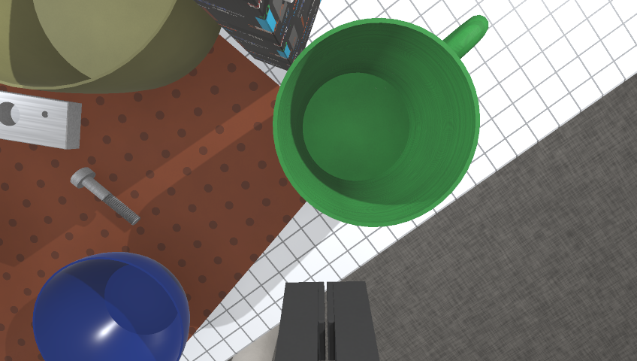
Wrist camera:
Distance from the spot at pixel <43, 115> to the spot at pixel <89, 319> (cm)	15.1 cm
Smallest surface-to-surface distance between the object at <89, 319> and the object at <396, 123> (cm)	11.6 cm
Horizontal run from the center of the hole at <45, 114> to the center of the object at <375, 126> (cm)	21.4 cm
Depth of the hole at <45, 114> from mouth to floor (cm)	0.5 cm
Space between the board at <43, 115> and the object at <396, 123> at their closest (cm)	15.8 cm
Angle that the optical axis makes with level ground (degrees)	82 degrees
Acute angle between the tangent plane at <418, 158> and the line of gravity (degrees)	2 degrees
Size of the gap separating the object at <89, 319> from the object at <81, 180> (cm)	2.0 cm
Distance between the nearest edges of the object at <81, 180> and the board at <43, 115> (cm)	1.5 cm
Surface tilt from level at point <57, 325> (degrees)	74 degrees
